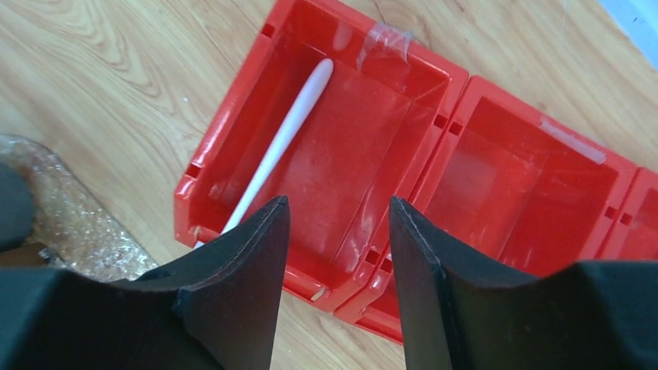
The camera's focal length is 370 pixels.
Operator: How much further along its pointing direction must the tool tip go to reach the level of the red bin at pixel column 340, row 155? [centimetres]
Robot: 11 cm.
